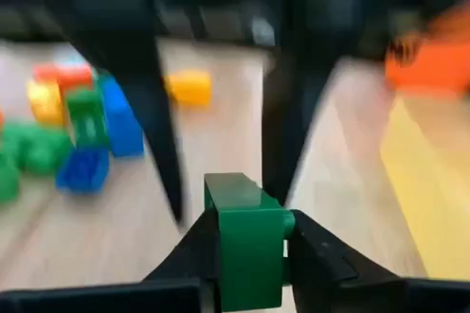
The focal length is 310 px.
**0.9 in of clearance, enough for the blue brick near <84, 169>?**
no

